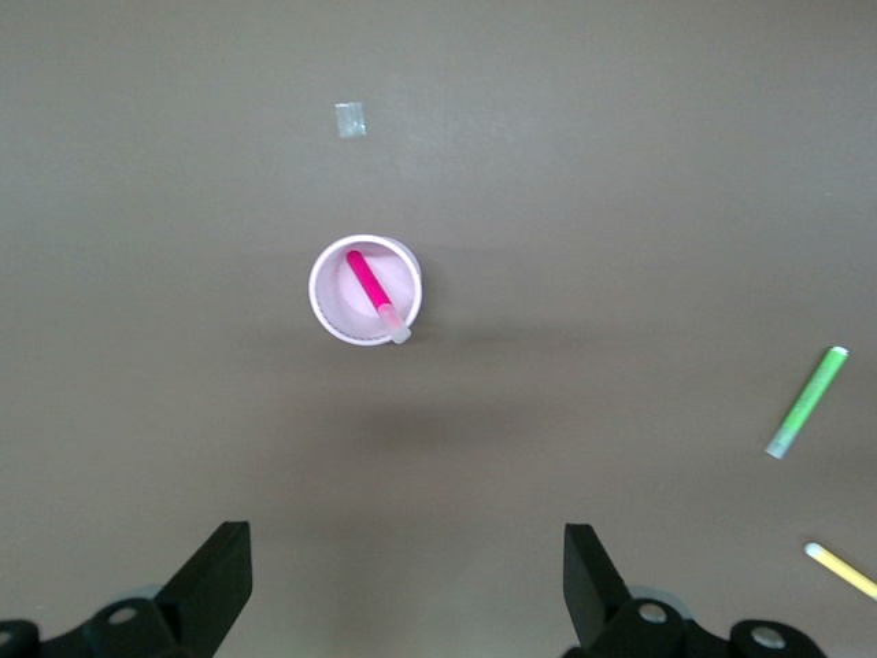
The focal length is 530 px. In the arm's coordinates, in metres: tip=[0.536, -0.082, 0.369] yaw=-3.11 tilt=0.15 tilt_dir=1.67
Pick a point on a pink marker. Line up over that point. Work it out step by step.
Pink marker: at (400, 332)
Going straight down, the gripper lands at: (428, 309)
Gap right in the image ~ -0.021 m
Gap up in the image ~ 0.002 m
Image right, in the arm's axes = (cos(yaw), sin(yaw)) = (cos(-3.11), sin(-3.11)) = (-1.000, -0.032)
Image up, in the arm's axes = (-sin(yaw), cos(yaw)) = (0.032, -1.000)
Move = gap right * image right + gap up * image up = -0.021 * (-1.000, -0.032) + 0.002 * (0.032, -1.000) = (0.021, -0.001) m
New position = tip + move = (0.536, -0.082) + (0.021, -0.001) = (0.557, -0.083) m
Distance to move = sqrt(0.021**2 + (-0.001)**2) = 0.021 m
Already lined up (within 0.02 m)? 0.021 >= 0.02, so no
